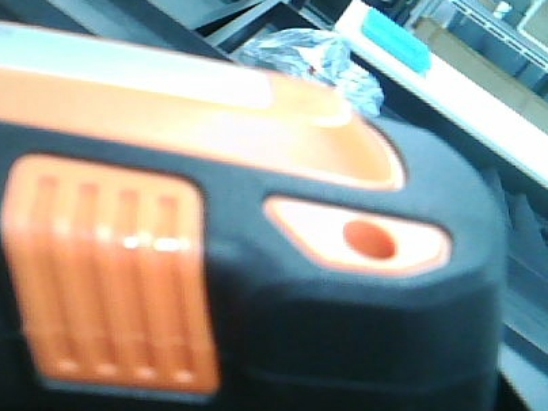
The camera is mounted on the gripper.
Q1. Figure out the depth difference between the spot at pixel x=535, y=379 and the closer spot at pixel x=280, y=246
Measure in centimeters. Tell me briefly.
A1. 70.9 centimeters behind.

Q2. Compute the depth of the spot at pixel x=44, y=181 in camera coordinates. Measure in centimeters. Tell me briefly.
A2. 6.2 centimeters from the camera.

Q3. From this vantage point, how far off is the spot at pixel x=339, y=198 in centimeters? Tell me briefly.
A3. 6.8 centimeters, roughly.

Q4. please estimate depth for the spot at pixel x=541, y=281
Measure in centimeters. Tell me briefly.
A4. About 103.6 centimeters from the camera.

Q5. What is the depth value of the spot at pixel x=143, y=143 in centimeters? Answer in a sentence.
A5. It's roughly 6.8 centimeters from the lens.

Q6. Estimate the distance that separates the spot at pixel x=280, y=246 and the spot at pixel x=44, y=181. Measure in centimeters. Answer in a sentence.
A6. I get 2.3 centimeters.

Q7. In this picture, how far from the camera is the spot at pixel x=312, y=339 in centimeters? Answer in a sentence.
A7. The spot at pixel x=312, y=339 sits about 6.3 centimeters away.

